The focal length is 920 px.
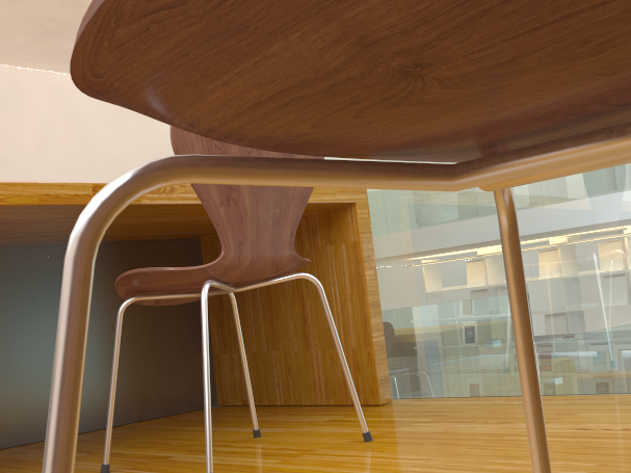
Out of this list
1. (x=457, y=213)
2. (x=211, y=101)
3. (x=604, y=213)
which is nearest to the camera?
(x=211, y=101)

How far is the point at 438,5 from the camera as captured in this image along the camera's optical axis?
0.79 ft

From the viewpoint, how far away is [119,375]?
2780 millimetres

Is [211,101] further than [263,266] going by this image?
No

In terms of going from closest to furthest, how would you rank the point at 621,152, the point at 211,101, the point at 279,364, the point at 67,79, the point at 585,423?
the point at 211,101 < the point at 621,152 < the point at 585,423 < the point at 279,364 < the point at 67,79

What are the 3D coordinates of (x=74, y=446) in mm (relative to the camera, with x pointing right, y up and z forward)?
(-95, -82, 361)

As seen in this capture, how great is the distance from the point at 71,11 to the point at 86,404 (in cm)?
565

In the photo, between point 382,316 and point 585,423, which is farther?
point 382,316

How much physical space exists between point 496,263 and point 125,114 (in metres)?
7.66

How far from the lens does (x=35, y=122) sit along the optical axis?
883cm

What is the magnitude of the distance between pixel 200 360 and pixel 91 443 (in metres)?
0.63

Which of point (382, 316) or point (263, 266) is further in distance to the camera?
point (382, 316)

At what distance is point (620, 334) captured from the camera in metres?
2.16

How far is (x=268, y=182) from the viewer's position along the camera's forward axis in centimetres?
38

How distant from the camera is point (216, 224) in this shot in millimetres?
1743

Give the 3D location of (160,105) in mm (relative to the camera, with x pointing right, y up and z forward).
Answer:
(-54, 46, 325)

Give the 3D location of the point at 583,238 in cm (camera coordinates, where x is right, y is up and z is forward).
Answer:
(65, -1, 222)

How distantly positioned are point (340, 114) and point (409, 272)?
7.45 feet

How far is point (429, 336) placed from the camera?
2523mm

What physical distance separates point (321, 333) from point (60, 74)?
7.15 meters

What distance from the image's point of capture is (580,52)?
0.88 ft

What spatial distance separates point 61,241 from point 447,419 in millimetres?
1255

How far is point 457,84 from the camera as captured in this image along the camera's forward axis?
11.3 inches
